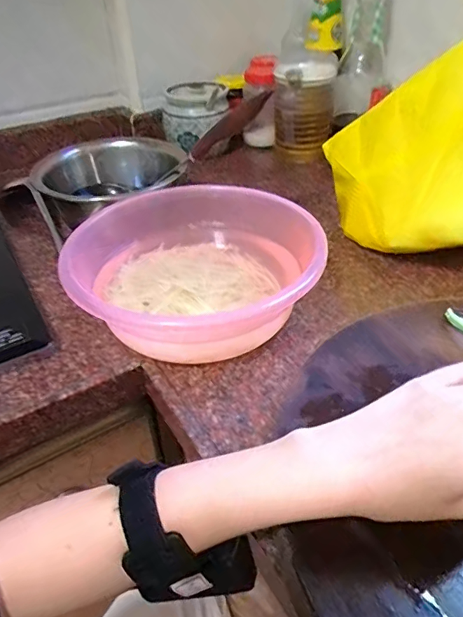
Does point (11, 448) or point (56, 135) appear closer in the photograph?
point (11, 448)

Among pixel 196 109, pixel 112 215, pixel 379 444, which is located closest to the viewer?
pixel 379 444

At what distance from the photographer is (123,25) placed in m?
0.835

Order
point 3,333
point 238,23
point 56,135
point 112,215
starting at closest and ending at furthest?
point 3,333 → point 112,215 → point 56,135 → point 238,23

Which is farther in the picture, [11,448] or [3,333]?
[3,333]

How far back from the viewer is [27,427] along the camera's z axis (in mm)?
404

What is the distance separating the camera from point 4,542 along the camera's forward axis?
0.872ft

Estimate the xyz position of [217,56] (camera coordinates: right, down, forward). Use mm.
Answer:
(-32, -555, 1056)

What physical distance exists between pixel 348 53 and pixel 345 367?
2.029 feet

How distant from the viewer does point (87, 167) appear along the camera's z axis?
675 mm

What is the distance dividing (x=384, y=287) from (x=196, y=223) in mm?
221

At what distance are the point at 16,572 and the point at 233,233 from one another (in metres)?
0.397

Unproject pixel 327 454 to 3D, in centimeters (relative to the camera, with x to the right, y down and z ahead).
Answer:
(4.9, 7.5, 24.6)

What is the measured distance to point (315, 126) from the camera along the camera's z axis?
73.0 cm

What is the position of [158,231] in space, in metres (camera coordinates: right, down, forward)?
(-0.082, -0.086, 0.535)

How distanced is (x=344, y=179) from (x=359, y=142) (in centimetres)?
4.5

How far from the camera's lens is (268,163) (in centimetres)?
79.5

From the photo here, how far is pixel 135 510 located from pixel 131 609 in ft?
1.252

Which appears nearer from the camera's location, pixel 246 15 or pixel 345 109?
pixel 345 109

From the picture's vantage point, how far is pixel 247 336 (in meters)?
0.411

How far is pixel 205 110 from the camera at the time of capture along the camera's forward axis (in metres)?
0.759

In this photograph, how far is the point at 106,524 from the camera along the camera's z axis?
0.258 m

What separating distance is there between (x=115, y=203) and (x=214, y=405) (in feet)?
0.820
